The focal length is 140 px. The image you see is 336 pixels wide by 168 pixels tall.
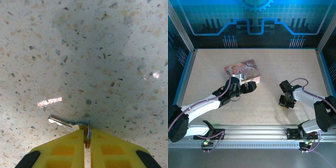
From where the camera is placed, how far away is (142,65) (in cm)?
7.0

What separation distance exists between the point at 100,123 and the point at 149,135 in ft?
0.111

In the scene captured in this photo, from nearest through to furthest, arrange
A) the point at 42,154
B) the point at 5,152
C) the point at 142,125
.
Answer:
the point at 42,154 < the point at 142,125 < the point at 5,152

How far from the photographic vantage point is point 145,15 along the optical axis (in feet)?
0.198

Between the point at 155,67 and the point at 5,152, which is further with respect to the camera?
the point at 5,152

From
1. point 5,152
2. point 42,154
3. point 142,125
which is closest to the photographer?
point 42,154

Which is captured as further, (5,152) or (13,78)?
(5,152)

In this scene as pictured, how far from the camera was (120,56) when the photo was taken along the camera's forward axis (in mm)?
69

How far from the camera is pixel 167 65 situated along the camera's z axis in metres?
0.069

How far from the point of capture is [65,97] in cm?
8.3

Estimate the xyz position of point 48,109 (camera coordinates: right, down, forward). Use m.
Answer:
(-0.023, 0.017, 0.089)

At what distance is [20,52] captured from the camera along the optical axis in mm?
74

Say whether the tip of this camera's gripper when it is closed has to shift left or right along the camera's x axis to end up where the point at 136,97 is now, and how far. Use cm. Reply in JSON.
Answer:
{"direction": "right", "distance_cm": 2.8}

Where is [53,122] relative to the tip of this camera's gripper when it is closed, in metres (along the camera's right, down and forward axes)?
(-0.023, -0.009, 0.001)

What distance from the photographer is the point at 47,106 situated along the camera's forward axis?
88mm

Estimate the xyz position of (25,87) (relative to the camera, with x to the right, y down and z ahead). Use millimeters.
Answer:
(-36, 2, 83)

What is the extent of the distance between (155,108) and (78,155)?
52 mm

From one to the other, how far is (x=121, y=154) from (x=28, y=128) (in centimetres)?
6.8

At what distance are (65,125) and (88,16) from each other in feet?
0.223

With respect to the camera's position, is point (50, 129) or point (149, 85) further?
point (50, 129)

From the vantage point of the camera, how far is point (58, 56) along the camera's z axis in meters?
0.073

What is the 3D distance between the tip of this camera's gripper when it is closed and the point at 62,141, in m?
0.024

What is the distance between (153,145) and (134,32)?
3.01 inches

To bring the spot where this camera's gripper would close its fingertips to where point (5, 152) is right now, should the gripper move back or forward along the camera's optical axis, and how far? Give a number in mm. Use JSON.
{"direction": "forward", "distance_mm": 21}

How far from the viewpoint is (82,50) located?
70 mm

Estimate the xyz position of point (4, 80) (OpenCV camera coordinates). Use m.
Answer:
(-0.048, -0.002, 0.083)

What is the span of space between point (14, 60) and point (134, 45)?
0.211 feet
